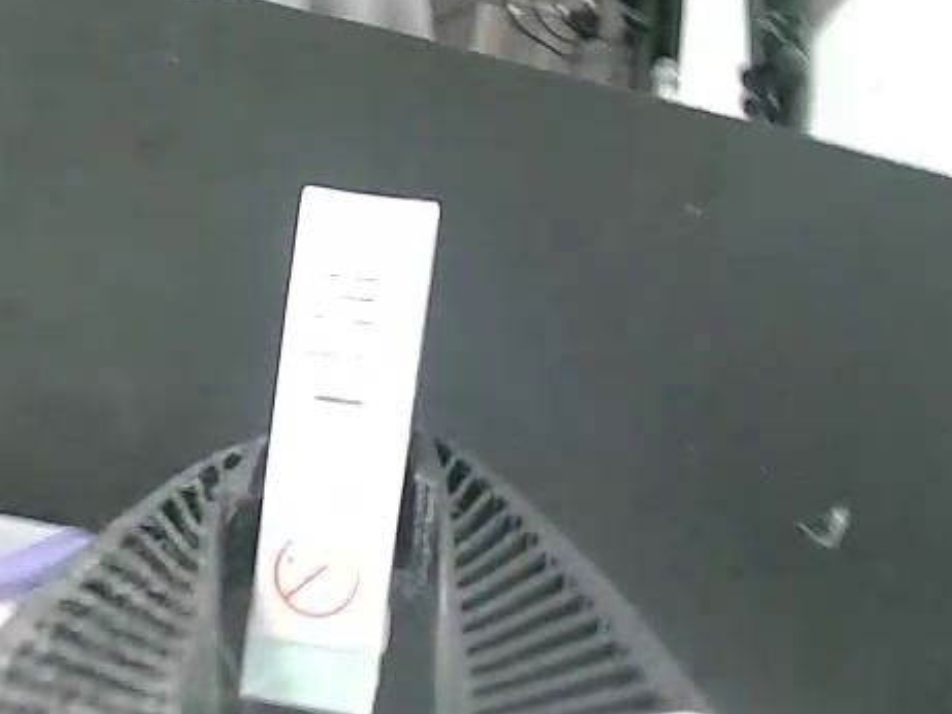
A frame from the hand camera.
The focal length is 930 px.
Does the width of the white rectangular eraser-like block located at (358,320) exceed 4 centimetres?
Nope.
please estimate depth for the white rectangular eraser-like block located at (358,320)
121 millimetres, roughly.
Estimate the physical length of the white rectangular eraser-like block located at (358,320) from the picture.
Maybe 66 millimetres.
